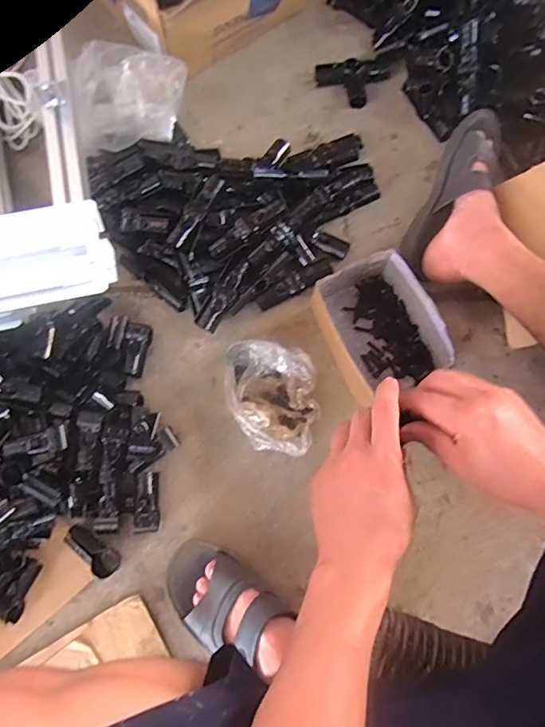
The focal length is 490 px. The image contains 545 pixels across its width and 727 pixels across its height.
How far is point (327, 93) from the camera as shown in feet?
3.002

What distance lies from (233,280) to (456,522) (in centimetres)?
47.9

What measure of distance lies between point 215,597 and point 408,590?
0.260 m

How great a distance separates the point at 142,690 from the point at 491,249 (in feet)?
2.093

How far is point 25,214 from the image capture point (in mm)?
654

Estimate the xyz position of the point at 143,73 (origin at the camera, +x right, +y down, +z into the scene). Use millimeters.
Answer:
(-221, -495, 835)

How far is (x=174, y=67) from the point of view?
0.825 m

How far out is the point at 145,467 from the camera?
710 millimetres

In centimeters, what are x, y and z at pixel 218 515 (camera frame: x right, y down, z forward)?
(-7.7, 21.7, 70.0)

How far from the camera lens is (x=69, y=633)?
64.3cm

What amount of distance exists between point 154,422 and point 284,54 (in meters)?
0.778

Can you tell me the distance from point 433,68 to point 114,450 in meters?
0.802

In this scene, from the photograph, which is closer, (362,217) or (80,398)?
(80,398)

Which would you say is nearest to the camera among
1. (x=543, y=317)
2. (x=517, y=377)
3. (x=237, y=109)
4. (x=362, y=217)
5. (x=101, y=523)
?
(x=543, y=317)

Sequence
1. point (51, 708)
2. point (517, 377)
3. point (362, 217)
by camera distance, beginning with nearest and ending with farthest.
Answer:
1. point (51, 708)
2. point (517, 377)
3. point (362, 217)

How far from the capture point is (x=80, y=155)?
2.395 feet

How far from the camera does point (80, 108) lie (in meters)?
0.800

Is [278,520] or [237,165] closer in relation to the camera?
[278,520]

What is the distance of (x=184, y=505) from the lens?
2.307 ft

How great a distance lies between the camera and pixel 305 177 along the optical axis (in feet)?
2.602

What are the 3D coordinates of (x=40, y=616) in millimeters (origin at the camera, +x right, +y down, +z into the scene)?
(-311, 339, 654)

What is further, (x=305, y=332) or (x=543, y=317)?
(x=305, y=332)

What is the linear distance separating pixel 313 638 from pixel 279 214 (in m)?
0.591
